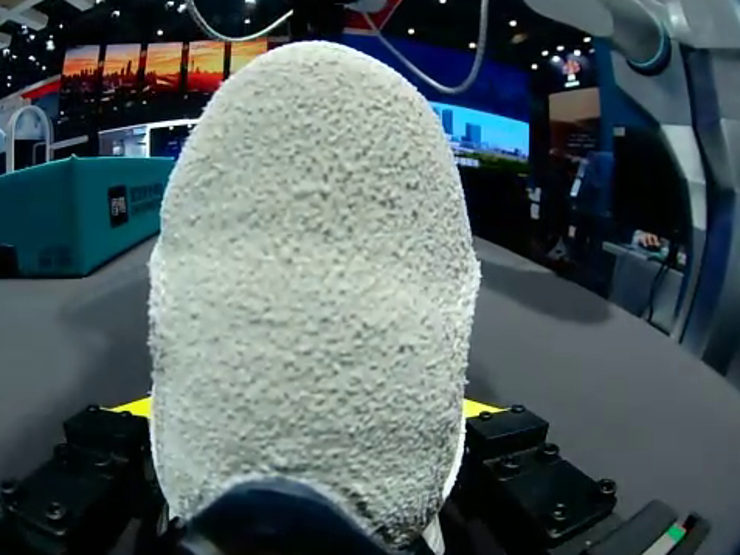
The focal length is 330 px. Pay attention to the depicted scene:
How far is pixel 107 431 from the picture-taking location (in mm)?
56

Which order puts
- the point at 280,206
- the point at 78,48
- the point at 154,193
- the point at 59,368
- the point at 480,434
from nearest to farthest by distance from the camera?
the point at 280,206
the point at 480,434
the point at 59,368
the point at 154,193
the point at 78,48

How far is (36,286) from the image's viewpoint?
23.1 centimetres

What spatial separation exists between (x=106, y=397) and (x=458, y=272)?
17.6cm

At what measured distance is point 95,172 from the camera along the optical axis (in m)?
0.276

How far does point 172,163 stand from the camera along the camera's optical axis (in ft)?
1.787

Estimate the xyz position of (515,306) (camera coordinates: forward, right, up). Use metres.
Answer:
(0.295, 0.142, -0.027)

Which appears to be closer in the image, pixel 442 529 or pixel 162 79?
pixel 442 529

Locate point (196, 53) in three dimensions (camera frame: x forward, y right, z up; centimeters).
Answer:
(369.1, -253.5, 353.7)

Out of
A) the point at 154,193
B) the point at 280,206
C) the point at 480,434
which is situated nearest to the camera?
the point at 280,206

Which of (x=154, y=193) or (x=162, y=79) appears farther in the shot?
(x=162, y=79)

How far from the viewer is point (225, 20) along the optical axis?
3553 millimetres

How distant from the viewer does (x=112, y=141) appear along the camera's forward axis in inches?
144.31

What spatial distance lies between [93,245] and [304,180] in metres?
0.393

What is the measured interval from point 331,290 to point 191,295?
2.5 centimetres

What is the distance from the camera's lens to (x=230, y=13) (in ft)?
11.497

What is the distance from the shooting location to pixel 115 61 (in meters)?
3.148

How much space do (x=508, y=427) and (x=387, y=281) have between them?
0.182 ft

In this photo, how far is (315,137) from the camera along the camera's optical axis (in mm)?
53

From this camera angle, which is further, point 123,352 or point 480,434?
point 123,352

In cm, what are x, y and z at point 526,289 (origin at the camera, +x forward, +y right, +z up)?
(34.6, 18.1, -1.3)

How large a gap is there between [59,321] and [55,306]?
0.044 metres

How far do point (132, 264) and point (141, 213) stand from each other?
0.478ft
